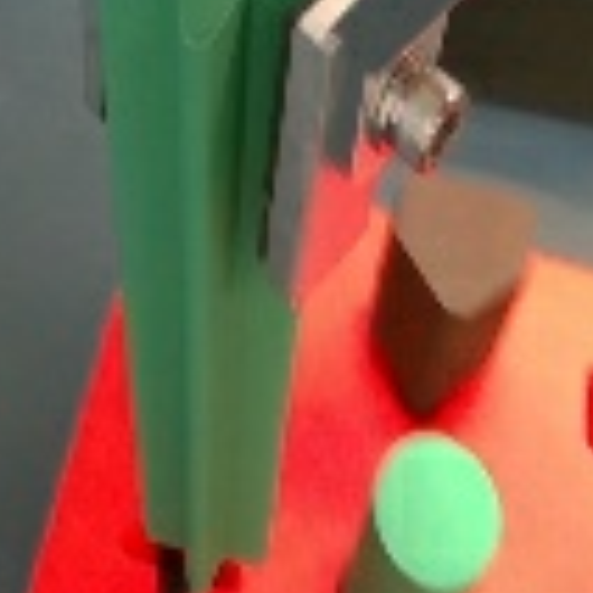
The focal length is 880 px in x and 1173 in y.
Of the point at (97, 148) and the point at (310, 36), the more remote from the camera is the point at (97, 148).
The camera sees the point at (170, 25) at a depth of 0.13 m.
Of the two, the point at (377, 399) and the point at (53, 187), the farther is the point at (53, 187).
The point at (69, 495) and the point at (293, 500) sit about 0.07 m from each other.
